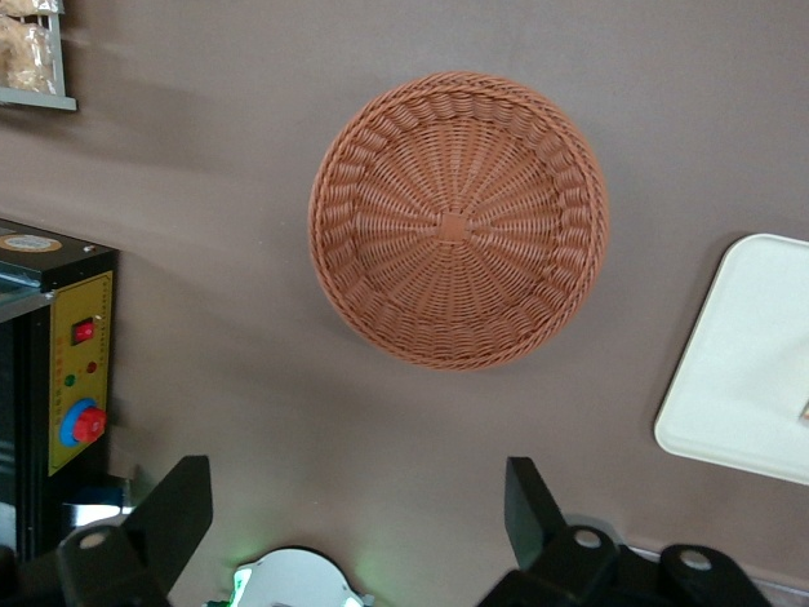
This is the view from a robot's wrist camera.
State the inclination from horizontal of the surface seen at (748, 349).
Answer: About 0 degrees.
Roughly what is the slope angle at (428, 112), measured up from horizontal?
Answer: About 56 degrees.
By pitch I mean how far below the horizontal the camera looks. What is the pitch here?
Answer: About 72 degrees.
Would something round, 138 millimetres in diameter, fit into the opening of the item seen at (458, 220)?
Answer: Yes.
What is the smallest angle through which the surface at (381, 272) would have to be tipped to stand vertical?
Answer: About 88 degrees.
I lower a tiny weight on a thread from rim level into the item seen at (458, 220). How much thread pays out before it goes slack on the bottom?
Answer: About 49 millimetres.
